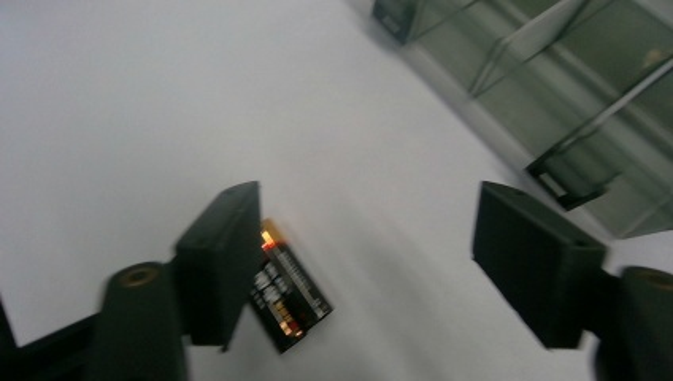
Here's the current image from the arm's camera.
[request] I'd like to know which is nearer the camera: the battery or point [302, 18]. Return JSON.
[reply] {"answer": "battery"}
